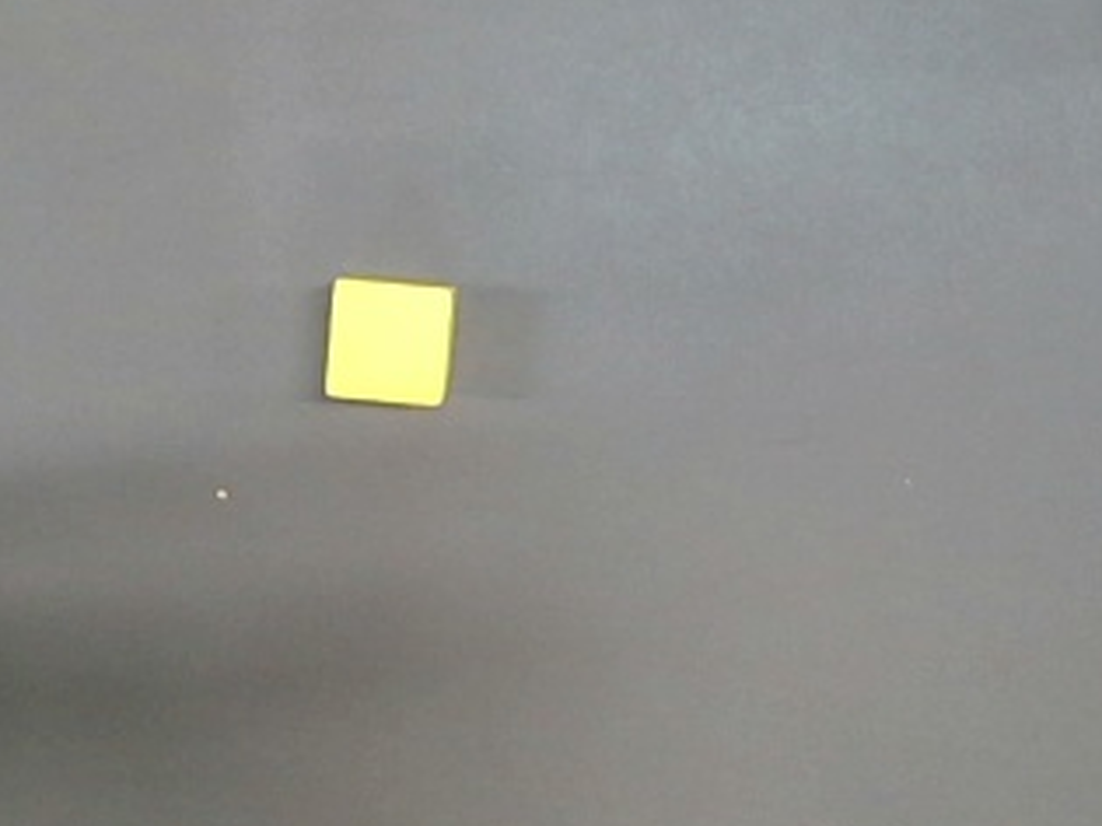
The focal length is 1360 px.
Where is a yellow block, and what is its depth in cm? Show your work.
Position in the image: (390, 355)
Opposite edges: (386, 400), (395, 281)
Span in pixels = sqrt((395 - 386)^2 + (400 - 281)^2) = 119 px
Physical span ≈ 4.8 cm
Distance from the camera = focal length * physical span / span in pixels = 1360 * 4.8 / 119 = 54.9 cm
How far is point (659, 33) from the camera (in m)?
0.594
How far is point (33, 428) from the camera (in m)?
0.615
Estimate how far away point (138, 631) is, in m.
0.623
